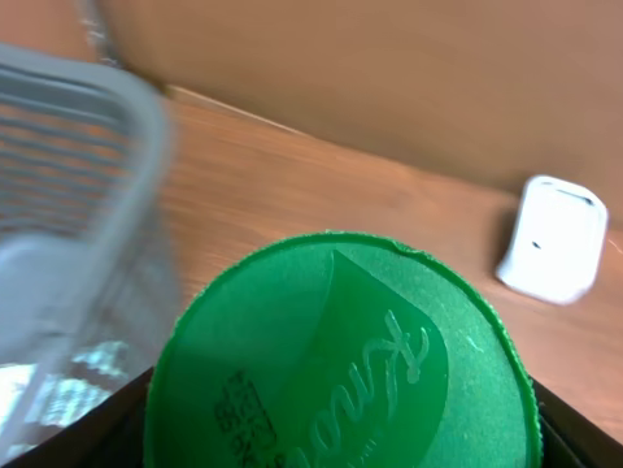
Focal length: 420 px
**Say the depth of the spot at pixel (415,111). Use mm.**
approx. 558 mm

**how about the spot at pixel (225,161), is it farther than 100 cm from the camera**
no

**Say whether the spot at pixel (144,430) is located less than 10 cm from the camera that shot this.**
yes

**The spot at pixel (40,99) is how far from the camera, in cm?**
approx. 30.3 cm

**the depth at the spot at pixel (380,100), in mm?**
approx. 567 mm

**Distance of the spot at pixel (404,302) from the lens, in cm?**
approx. 7.1 cm

